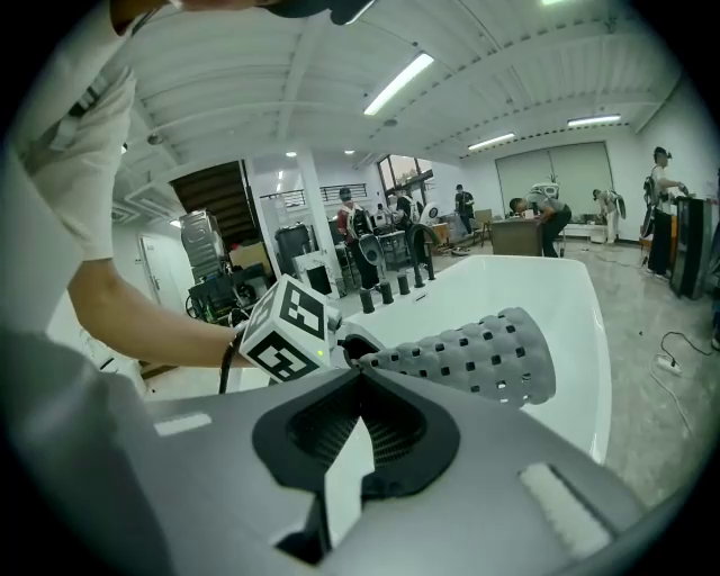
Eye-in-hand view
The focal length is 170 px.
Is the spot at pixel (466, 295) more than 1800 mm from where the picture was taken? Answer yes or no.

No.

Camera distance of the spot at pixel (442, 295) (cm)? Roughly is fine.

Depth: 80 cm.

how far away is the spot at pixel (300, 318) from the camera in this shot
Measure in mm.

The camera is 153 mm from the spot at pixel (300, 318).

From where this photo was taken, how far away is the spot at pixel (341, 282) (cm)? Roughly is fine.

About 276 cm from the camera.

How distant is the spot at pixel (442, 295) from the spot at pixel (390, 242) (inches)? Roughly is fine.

About 103 in apart.

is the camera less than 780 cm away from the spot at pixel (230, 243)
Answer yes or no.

Yes.

